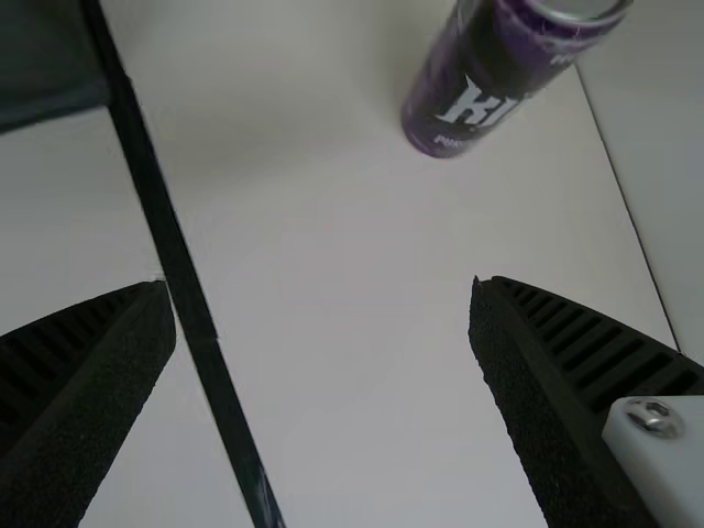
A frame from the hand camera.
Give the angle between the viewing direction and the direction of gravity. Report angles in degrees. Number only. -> 6
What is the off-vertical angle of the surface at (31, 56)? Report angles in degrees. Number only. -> 0
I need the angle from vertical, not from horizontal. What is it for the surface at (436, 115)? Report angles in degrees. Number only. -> 3
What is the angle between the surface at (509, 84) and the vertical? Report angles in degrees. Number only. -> 6
